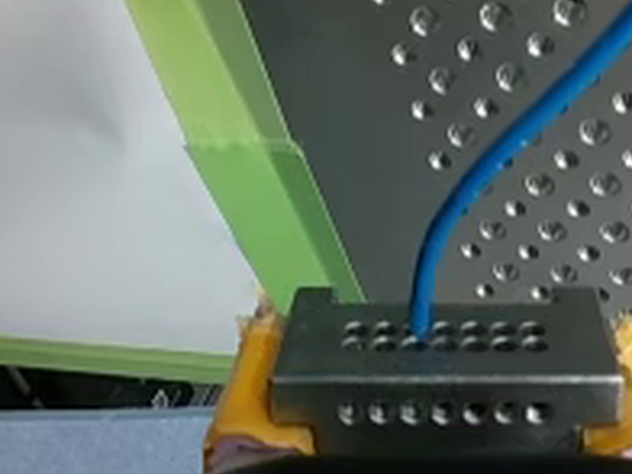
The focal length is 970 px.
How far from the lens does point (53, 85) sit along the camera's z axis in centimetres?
34.8

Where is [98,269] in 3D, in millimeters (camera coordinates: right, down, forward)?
(-92, 14, 426)

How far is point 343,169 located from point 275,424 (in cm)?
21.1

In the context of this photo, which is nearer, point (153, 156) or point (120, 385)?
point (153, 156)

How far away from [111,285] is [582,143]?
23.3 cm

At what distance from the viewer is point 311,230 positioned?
0.349 metres

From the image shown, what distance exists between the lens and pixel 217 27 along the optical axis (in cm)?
29.4

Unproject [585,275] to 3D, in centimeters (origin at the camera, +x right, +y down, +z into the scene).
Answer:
(8.9, 1.3, 31.4)

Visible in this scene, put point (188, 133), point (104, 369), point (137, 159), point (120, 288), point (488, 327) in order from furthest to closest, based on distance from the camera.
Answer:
point (104, 369), point (120, 288), point (137, 159), point (188, 133), point (488, 327)

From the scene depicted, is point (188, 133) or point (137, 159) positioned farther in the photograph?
point (137, 159)

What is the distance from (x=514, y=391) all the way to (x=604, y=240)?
0.203 m

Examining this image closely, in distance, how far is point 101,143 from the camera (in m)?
0.358

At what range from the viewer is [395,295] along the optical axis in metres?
0.359

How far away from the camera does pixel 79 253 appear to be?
0.422 meters

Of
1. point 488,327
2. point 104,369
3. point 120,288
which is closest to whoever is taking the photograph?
point 488,327

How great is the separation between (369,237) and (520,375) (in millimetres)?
232

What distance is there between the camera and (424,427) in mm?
111

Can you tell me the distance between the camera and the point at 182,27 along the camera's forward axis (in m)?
0.299

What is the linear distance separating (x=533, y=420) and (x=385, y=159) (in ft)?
0.667

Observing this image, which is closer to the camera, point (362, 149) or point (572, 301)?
point (572, 301)

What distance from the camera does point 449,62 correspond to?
27.0cm

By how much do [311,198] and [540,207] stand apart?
8.1 centimetres

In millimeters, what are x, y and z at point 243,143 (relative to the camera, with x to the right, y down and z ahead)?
(-24, -31, 327)
